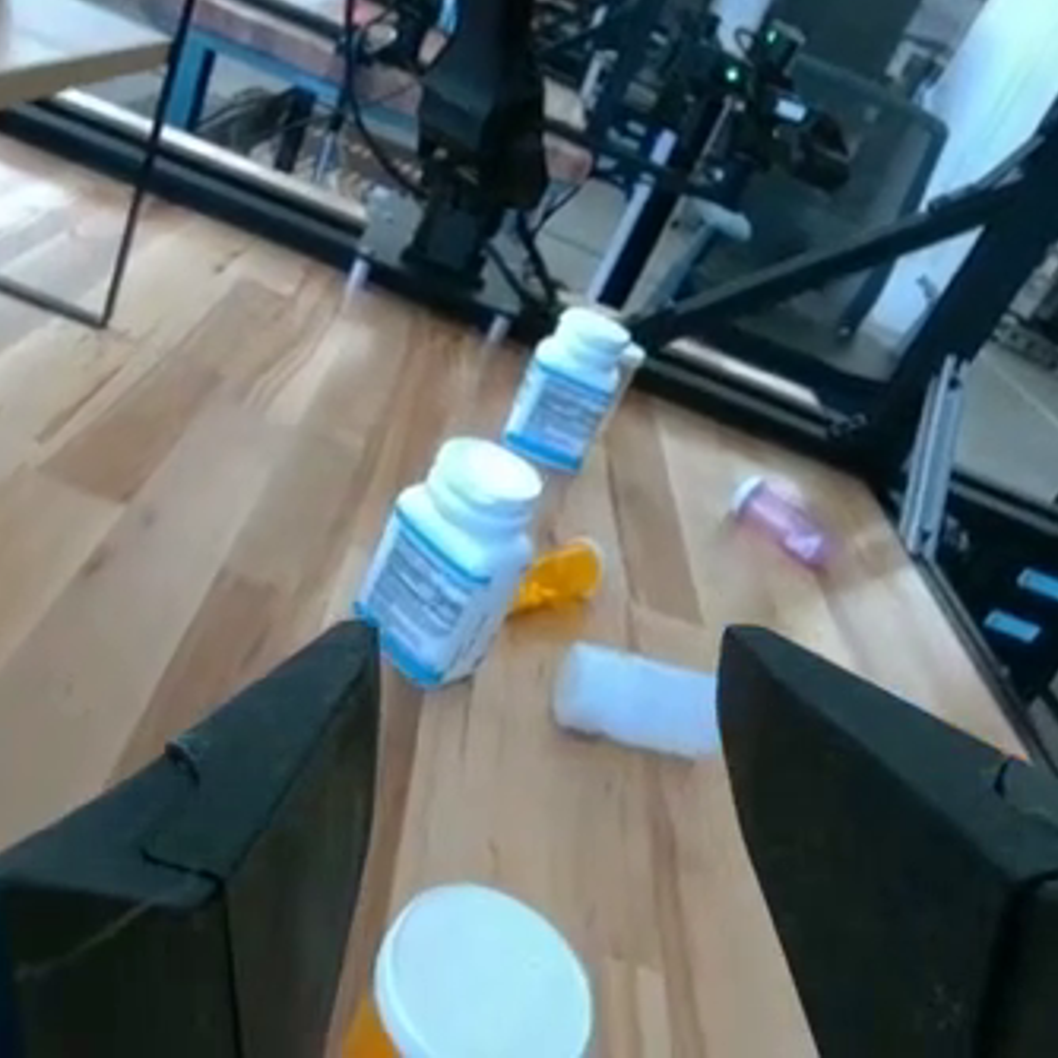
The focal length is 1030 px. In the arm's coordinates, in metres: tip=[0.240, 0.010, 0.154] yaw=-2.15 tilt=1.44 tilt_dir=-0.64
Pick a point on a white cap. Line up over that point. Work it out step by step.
White cap: at (479, 980)
Spot straight below the gripper: below the picture
Error right in the picture ≈ 0.033 m
Error up in the picture ≈ 0.048 m
Picture right, in the arm's axes = (cos(yaw), sin(yaw)) = (cos(-2.15), sin(-2.15)) = (-0.547, -0.837)
Picture up, in the arm's axes = (-sin(yaw), cos(yaw)) = (0.837, -0.547)
Move = error right × picture right + error up × picture up = 0.033 × (-0.547, -0.837) + 0.048 × (0.837, -0.547) = (0.022, -0.054) m
Target = tip + move = (0.240, 0.010) + (0.022, -0.054) = (0.262, -0.044) m
Distance to move = √(0.022² + (-0.054)²) = 0.058 m
Lined up before the move (within 0.02 m)? 0.058 ≥ 0.02, so no
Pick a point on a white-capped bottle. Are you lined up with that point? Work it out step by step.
White-capped bottle: at (451, 562)
Spot straight below the gripper: below the picture
Error right in the picture ≈ 0.027 m
Error up in the picture ≈ 0.220 m
Picture right, in the arm's axes = (cos(yaw), sin(yaw)) = (cos(-2.15), sin(-2.15)) = (-0.547, -0.837)
Picture up, in the arm's axes = (-sin(yaw), cos(yaw)) = (0.837, -0.547)
Move = error right × picture right + error up × picture up = 0.027 × (-0.547, -0.837) + 0.220 × (0.837, -0.547) = (0.169, -0.143) m
Target = tip + move = (0.240, 0.010) + (0.169, -0.143) = (0.409, -0.133) m
Distance to move = √(0.169² + (-0.143)²) = 0.221 m
Lined up (within 0.02 m)? 0.221 ≥ 0.02, so no
